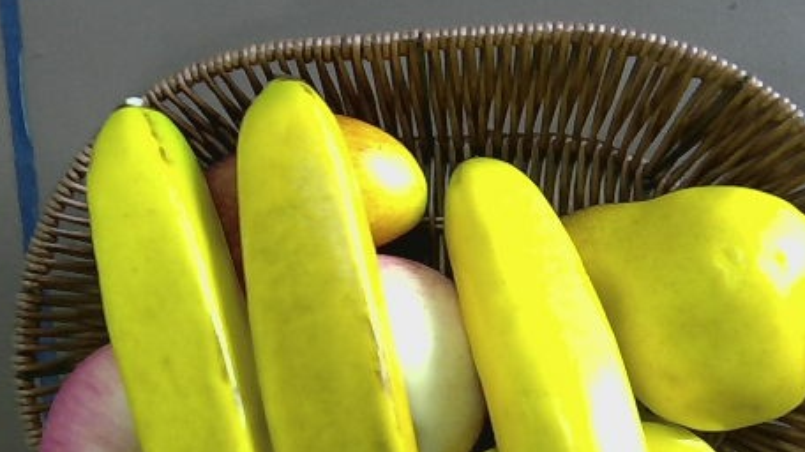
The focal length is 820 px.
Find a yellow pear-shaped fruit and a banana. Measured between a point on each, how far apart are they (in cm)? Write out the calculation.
Yellow pear-shaped fruit: at (710, 276), depth ≈ 23.8 cm
Banana: at (173, 302), depth ≈ 23.6 cm
Offset in the image plane ≈ 15.6 cm
Depth offset = 23.8 − 23.6 = 0.2 cm
Total distance = √(offset in the image plane² + depth offset²) = √(15.6² + 0.2²) = 15.6 cm
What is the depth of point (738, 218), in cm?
24.3
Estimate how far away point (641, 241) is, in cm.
25.7
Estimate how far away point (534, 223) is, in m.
0.245
